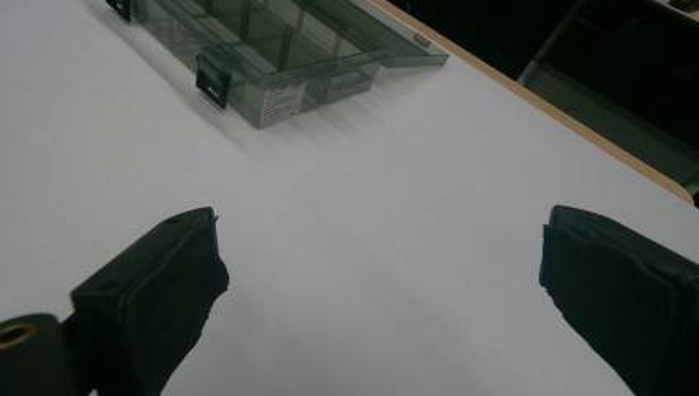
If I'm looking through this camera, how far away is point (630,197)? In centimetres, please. Around 34.0 cm
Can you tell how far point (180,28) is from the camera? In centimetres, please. Around 24.1 cm
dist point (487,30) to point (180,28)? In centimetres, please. Around 160.7 cm
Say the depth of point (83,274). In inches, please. Around 5.6 in
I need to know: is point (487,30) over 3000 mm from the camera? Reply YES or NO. NO
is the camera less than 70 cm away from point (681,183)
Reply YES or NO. NO
